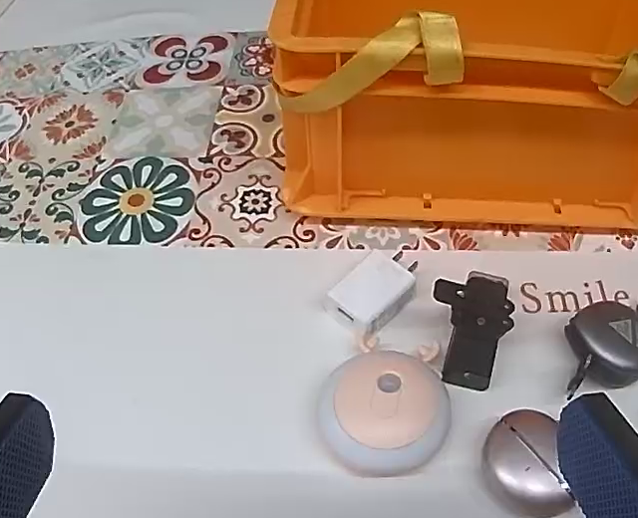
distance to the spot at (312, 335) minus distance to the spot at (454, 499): 7 centimeters
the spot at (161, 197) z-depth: 46 centimeters
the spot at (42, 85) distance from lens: 57 centimeters
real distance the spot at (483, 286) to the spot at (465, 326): 4 centimeters
